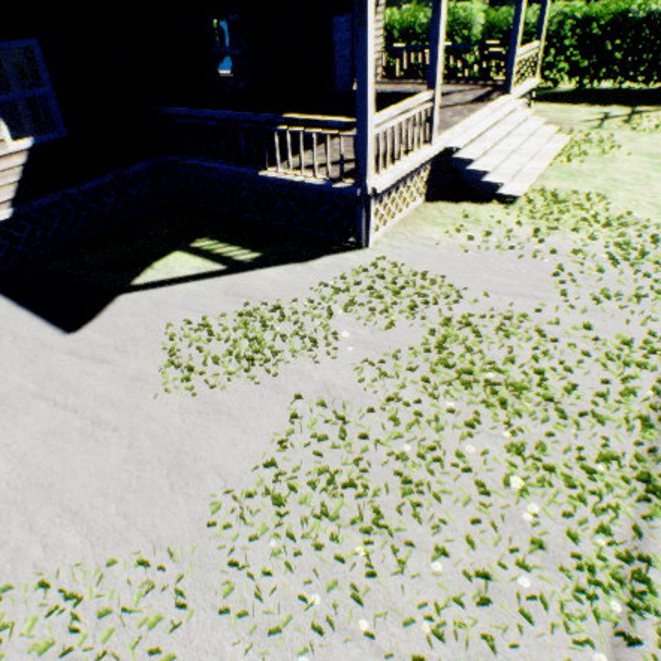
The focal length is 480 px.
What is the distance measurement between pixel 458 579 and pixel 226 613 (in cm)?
167

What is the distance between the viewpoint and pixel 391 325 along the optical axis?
6182 millimetres

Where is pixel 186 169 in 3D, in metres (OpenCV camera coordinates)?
(-3.04, -3.38, 9.41)

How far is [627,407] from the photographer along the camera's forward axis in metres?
5.05

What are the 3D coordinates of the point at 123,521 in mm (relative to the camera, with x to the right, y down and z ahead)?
(-1777, 1596, 4113)

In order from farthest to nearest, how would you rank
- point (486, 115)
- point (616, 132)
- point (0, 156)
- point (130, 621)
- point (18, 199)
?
point (616, 132)
point (486, 115)
point (18, 199)
point (0, 156)
point (130, 621)

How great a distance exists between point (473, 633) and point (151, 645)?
2.14 metres

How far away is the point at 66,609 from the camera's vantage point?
3.57 metres

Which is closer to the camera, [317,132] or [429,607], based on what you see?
[429,607]

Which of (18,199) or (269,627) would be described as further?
(18,199)

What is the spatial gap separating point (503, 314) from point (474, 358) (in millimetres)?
909

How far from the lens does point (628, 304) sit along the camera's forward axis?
21.4 ft

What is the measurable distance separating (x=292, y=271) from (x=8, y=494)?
4631 millimetres

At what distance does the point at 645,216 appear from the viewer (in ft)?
28.1

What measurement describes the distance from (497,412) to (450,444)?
62cm

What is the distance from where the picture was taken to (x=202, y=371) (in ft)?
18.1

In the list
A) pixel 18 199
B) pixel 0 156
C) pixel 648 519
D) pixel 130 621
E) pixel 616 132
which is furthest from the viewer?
pixel 616 132

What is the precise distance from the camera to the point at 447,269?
289 inches

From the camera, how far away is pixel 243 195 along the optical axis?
8.89m

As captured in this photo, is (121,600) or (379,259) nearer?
(121,600)

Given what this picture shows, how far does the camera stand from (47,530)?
404cm

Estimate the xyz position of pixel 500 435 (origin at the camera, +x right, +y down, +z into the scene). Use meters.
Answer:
(1.54, 0.94, 4.84)

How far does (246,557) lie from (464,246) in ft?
18.8
